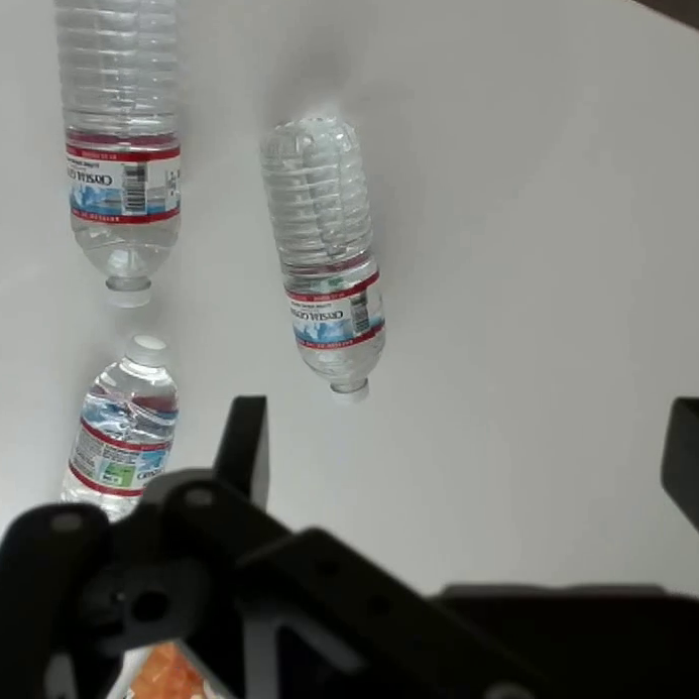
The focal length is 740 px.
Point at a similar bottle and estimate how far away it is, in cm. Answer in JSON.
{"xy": [313, 176], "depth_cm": 44.5}
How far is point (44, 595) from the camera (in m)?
0.09
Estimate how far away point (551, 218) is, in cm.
56.1
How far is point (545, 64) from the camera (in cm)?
51.6
